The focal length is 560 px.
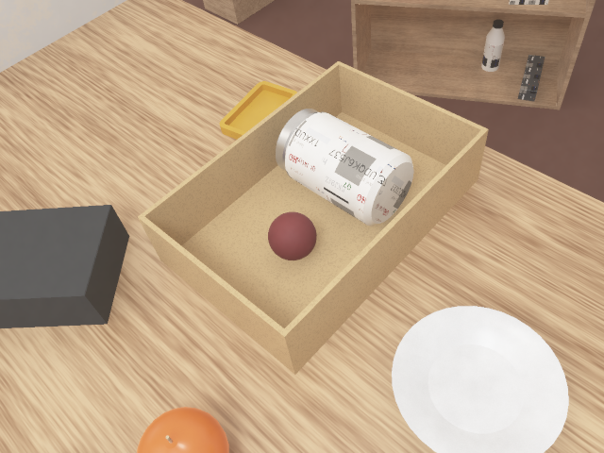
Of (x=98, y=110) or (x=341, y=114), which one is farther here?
(x=98, y=110)

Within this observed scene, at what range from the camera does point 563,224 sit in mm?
575

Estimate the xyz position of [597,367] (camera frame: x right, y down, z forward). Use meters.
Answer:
(0.254, 0.121, 0.480)

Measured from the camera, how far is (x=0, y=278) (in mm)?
537

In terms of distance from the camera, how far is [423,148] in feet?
2.12

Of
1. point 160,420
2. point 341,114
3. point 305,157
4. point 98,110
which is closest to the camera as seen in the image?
point 160,420

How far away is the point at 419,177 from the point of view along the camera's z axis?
63.1 cm

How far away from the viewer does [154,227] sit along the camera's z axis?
0.53 m

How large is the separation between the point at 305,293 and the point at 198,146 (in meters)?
0.26

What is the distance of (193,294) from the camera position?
1.870 feet

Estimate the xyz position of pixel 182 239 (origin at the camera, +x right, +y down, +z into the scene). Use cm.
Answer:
(-12.9, 1.4, 60.3)

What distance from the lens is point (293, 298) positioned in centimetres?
55.1

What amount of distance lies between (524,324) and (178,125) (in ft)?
1.59

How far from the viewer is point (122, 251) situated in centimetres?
60.4

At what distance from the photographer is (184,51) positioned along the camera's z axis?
2.753 feet

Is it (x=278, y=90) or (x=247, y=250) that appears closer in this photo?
(x=247, y=250)

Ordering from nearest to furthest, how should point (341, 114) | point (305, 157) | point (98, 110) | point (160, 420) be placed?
point (160, 420)
point (305, 157)
point (341, 114)
point (98, 110)

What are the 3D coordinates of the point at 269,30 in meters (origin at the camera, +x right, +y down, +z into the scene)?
(-0.121, -0.730, 2.083)

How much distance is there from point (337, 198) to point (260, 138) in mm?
117

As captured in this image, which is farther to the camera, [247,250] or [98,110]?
[98,110]

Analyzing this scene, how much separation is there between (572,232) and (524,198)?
0.06m

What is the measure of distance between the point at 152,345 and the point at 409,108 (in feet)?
1.21

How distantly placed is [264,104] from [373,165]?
253 millimetres
